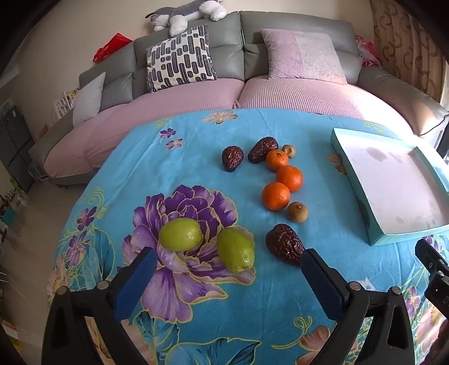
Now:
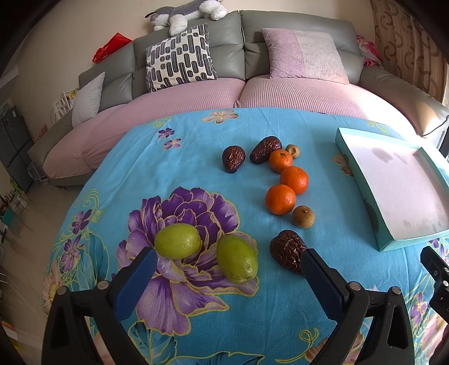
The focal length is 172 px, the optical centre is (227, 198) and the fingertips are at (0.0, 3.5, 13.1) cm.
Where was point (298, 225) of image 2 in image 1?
[293, 219]
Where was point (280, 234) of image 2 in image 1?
[275, 227]
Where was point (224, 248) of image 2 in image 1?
[224, 239]
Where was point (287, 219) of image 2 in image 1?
[282, 214]
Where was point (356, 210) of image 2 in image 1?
[348, 206]
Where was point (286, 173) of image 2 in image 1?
[281, 171]
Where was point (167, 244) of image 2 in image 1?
[171, 237]
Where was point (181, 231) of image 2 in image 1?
[184, 224]
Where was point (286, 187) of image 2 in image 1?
[282, 185]
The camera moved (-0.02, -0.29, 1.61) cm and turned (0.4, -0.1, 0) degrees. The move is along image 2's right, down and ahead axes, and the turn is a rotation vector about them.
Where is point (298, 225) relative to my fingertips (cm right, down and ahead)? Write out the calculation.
Match in image 1: (293, 219)
Lens distortion: small
Corrected for the turn = (293, 219) rotated by (-0.4, 0.1, 0) degrees = (293, 220)
Parallax in x = 293 - 298 = -5 px, too small to triangulate
Depth ≈ 17.5 cm
Right of the camera ≈ 7.8 cm
Down from the camera ≈ 2.9 cm
From the fingertips = (right, down, depth) - fingertips = (7.8, 2.9, 17.5) - (0.0, 3.5, 13.1) = (7.8, -0.6, 4.4) cm
Between the fingers? no
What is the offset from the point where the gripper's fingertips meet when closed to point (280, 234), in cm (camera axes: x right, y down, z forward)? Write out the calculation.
Match in image 1: (275, 227)
Lens distortion: small
Corrected for the turn = (275, 227) rotated by (-0.4, 0.1, 0) degrees = (275, 228)
Parallax in y = 228 - 234 = -6 px, too small to triangulate
Depth ≈ 16.1 cm
Right of the camera ≈ 5.2 cm
Down from the camera ≈ 3.5 cm
From the fingertips = (right, down, depth) - fingertips = (5.2, 3.5, 16.1) - (0.0, 3.5, 13.1) = (5.2, 0.0, 3.0) cm
Between the fingers? no
